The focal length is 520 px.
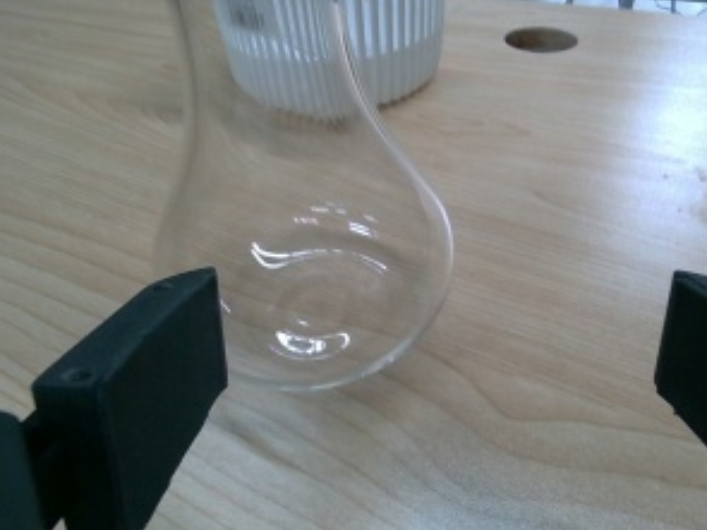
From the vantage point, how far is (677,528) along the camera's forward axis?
0.12 metres

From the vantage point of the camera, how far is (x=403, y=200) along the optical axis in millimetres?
228

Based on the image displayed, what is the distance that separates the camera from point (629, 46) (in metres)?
0.33

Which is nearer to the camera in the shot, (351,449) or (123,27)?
(351,449)

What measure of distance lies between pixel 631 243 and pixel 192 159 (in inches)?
8.21

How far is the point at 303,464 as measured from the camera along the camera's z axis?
0.470 ft

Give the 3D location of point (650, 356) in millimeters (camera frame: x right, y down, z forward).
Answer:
(93, 29, 156)

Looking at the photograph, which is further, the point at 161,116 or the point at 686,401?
the point at 161,116

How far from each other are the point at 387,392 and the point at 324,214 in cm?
9.3

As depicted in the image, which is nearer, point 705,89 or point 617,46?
point 705,89

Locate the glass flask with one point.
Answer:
(300, 219)

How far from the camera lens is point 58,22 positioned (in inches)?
18.27

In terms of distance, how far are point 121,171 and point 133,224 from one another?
4.9cm

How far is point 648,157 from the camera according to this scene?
235 millimetres

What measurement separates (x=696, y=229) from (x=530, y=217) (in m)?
0.07

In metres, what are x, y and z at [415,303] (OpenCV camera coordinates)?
(0.022, 0.013, 0.182)

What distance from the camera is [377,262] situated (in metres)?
0.20

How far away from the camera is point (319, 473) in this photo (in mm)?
141
